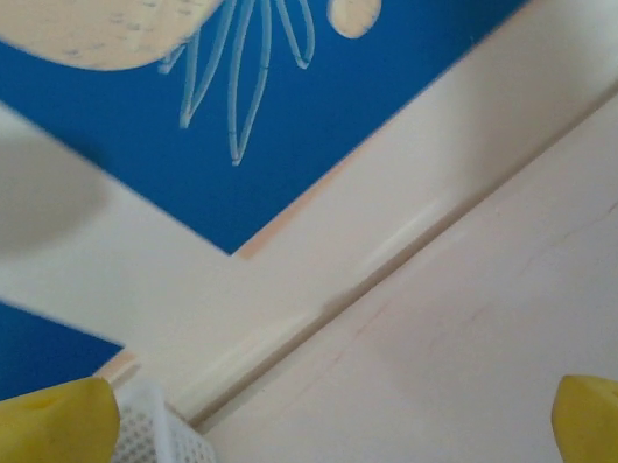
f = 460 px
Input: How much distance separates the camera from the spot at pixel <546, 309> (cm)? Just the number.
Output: 33.7
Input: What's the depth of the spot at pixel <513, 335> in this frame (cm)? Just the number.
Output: 34.2
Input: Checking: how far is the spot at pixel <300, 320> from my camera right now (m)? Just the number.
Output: 0.450
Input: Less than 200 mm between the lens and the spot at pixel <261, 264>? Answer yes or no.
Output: no
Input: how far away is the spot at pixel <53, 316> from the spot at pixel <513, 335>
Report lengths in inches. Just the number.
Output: 13.7
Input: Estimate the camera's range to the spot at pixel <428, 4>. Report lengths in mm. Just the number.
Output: 298
